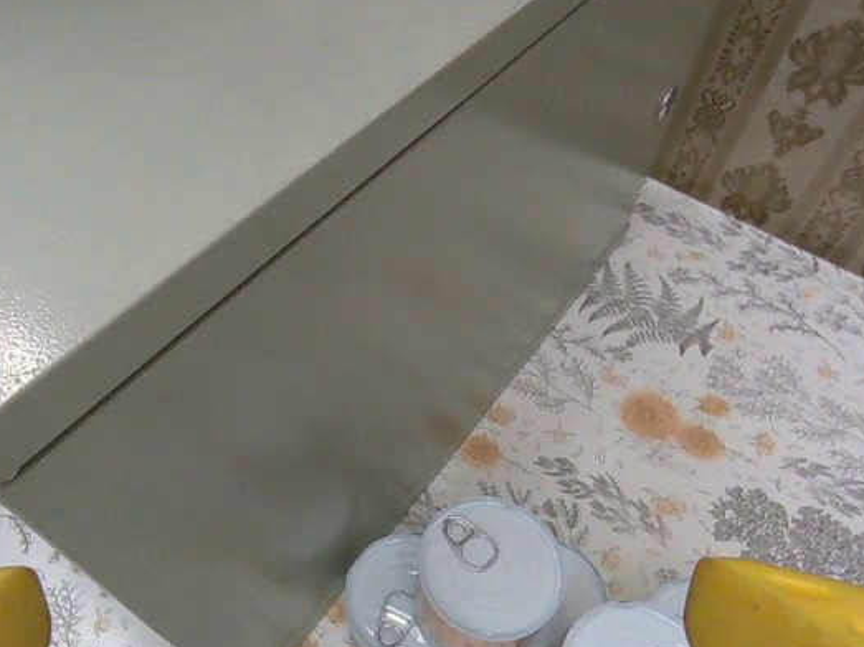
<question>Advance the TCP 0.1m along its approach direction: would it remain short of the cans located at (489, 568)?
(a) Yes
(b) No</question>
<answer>a</answer>
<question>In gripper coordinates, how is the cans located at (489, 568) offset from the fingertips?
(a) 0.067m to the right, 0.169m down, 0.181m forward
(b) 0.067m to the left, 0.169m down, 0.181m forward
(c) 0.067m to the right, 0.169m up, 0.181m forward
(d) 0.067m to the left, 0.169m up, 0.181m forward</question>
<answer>a</answer>
